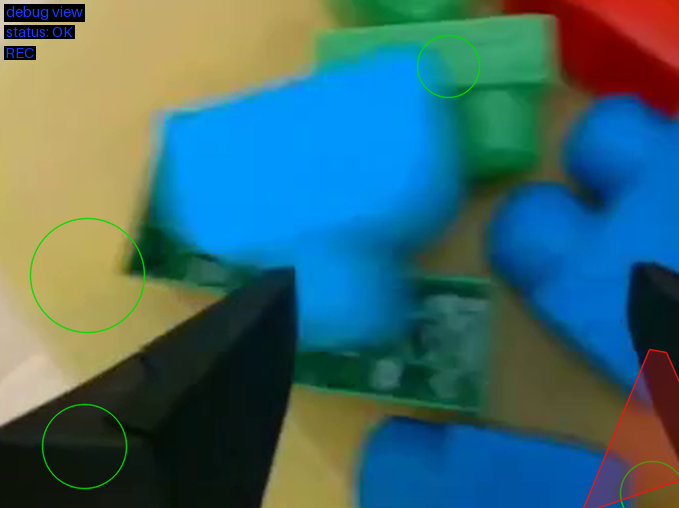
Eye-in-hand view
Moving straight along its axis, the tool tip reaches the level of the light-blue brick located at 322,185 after 1.3 inches.
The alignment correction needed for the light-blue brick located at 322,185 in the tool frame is 1.0 inches left and 0.2 inches up.
